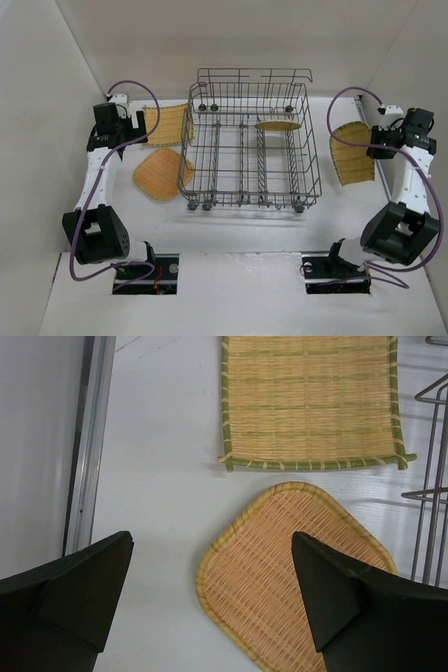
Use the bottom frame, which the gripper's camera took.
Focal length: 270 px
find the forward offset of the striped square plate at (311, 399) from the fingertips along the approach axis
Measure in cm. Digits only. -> 23.2
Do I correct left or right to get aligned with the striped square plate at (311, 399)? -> right
